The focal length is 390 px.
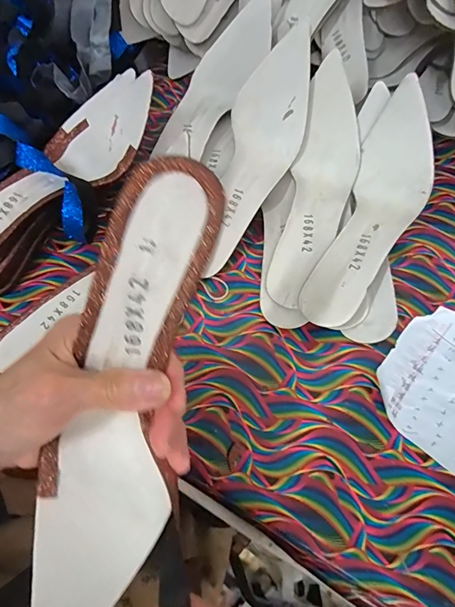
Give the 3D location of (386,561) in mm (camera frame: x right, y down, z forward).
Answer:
(119, 193, 288)

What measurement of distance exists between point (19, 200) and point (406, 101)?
0.401 metres

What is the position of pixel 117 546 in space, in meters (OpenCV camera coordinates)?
(-0.061, 0.135, 0.215)

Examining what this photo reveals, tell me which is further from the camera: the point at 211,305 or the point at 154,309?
the point at 211,305

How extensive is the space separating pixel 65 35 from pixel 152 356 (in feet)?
1.479

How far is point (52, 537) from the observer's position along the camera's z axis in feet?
0.702

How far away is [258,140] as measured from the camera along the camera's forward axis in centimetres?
41.0

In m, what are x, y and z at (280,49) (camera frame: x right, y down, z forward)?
(0.054, -0.262, 0.399)

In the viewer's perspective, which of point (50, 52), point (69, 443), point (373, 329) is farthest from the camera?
point (50, 52)

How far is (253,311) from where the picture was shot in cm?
38.0

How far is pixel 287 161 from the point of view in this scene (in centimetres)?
41.2

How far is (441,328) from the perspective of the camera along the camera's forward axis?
0.364m

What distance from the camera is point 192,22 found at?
1.637 feet

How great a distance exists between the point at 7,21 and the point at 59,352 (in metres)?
0.467

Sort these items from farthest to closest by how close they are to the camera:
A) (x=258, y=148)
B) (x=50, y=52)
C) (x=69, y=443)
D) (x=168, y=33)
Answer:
1. (x=168, y=33)
2. (x=50, y=52)
3. (x=258, y=148)
4. (x=69, y=443)

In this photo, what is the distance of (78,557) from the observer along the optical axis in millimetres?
211

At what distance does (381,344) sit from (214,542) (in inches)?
14.52

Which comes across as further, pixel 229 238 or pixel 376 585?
pixel 229 238

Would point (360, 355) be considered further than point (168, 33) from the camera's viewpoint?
No

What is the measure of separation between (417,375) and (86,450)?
0.285 m

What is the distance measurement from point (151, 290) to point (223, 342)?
0.176 metres

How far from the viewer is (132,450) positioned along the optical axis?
0.766 feet

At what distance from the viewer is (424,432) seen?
33.0cm
